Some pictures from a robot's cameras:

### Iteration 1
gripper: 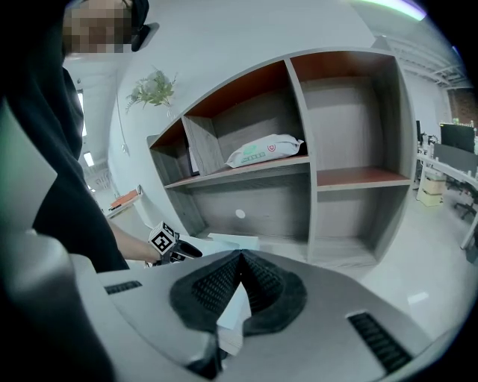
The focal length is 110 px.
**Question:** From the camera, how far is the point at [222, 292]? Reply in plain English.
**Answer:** Somewhere near 6.9 cm.

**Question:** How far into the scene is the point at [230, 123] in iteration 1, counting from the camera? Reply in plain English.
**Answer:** Somewhere near 36.7 cm.

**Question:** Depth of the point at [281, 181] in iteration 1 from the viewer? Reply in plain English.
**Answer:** 37.7 cm or so.


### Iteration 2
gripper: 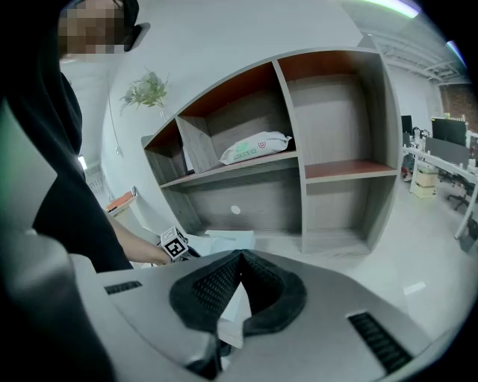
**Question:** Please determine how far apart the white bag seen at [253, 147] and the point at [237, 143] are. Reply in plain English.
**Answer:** They're about 4.9 cm apart.

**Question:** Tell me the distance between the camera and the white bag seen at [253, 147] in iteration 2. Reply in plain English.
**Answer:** I'd estimate 26.8 cm.

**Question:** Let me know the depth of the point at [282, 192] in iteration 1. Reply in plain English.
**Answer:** Approximately 39.0 cm.

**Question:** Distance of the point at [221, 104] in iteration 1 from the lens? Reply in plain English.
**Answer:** About 30.0 cm from the camera.

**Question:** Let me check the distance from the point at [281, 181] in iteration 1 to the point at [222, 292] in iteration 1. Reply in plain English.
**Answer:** Looks like 36.3 cm.

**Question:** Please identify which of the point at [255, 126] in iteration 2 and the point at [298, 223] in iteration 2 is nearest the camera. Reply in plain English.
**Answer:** The point at [255, 126] in iteration 2 is nearer.

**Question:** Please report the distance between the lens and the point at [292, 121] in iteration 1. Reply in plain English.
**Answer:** Around 28.2 cm.

